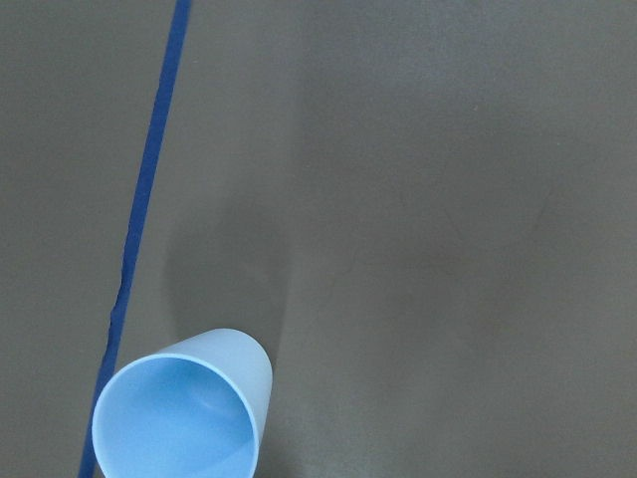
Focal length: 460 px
[request] I want to know how far pixel x=168, y=248 is from the camera.
[reply] approx. 11.3 inches
[request] What's the depth to pixel x=539, y=290?
[reply] approx. 10.5 inches
[request] Pixel x=203, y=435 is how far from the camera?
[reply] approx. 10.4 inches
[request] What distance is pixel x=239, y=56 from the camera at?
[reply] approx. 10.8 inches
[request] How far is pixel x=420, y=194 from me, looking through this camera?
[reply] approx. 10.6 inches
[request] Can you tell if pixel x=535, y=317 is more than 4 inches away from the camera? Write 1 for yes and 0 for no.
[reply] 1
[request] Estimate how far from the lens pixel x=222, y=246 is.
[reply] approx. 11.1 inches
